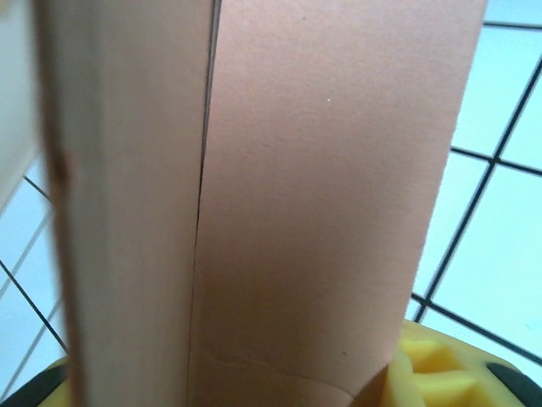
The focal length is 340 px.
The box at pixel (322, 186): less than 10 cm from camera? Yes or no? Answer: yes
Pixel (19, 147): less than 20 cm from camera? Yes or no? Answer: no
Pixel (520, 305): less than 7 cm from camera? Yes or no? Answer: no
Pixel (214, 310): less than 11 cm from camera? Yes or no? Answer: yes
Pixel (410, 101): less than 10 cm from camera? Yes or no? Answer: yes
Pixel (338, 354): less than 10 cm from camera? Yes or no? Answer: yes
